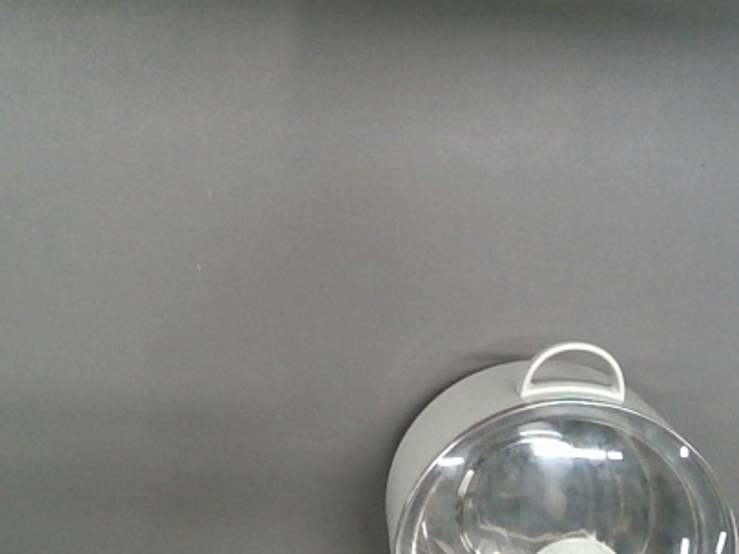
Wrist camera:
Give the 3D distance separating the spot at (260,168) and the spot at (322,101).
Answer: 7.3 cm
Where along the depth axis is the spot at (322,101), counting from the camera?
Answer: 57.9 cm
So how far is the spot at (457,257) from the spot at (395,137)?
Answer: 11.0 cm
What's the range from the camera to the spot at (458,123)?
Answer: 58.0 cm
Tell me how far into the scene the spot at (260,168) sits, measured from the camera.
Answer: 58.3 cm
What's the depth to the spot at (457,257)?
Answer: 58.9 cm
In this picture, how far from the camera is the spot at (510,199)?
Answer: 58.5 cm
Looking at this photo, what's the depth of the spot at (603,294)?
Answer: 59.2 cm
